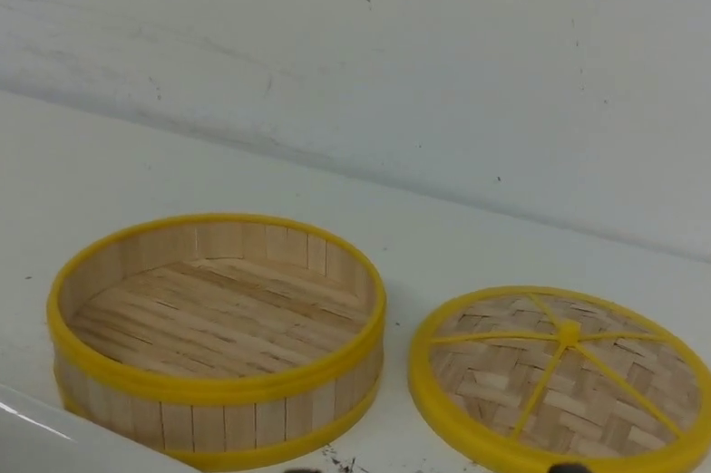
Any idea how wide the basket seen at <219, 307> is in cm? 20.2 cm
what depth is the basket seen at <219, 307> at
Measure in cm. 60.9 cm
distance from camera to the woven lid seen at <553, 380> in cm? 55.5 cm
